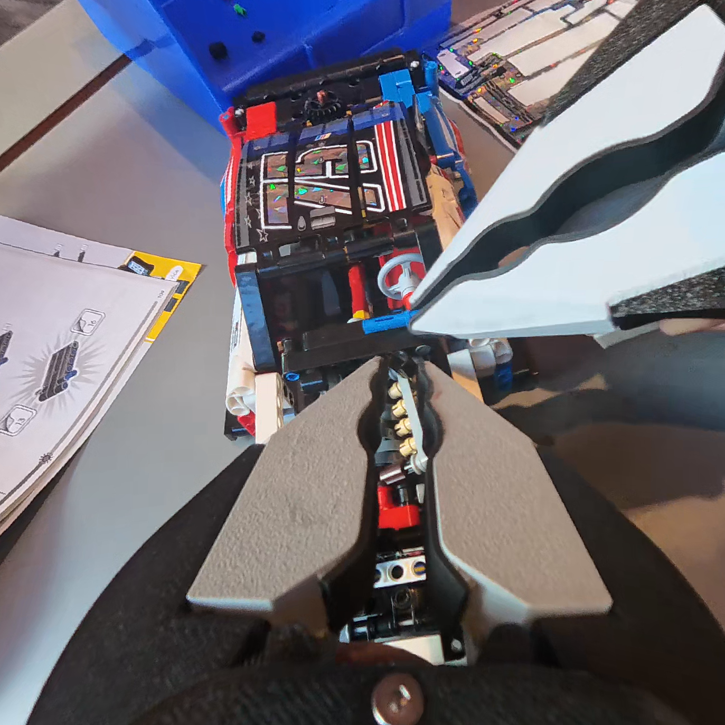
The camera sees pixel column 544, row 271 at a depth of 111mm.
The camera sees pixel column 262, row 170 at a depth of 186mm.
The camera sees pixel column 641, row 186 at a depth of 118mm.
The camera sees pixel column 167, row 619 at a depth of 61mm.
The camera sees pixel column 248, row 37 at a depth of 397mm.
